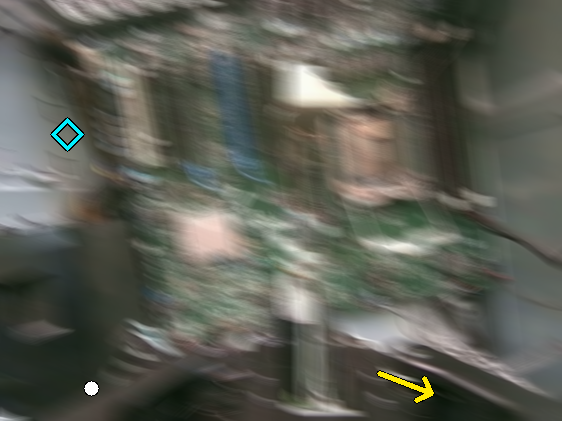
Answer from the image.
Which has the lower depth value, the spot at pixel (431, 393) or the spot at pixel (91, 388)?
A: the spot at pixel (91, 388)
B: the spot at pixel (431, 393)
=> B
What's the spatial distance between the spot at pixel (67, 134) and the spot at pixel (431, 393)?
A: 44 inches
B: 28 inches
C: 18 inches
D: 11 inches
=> D
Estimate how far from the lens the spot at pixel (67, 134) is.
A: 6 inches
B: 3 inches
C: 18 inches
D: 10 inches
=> D
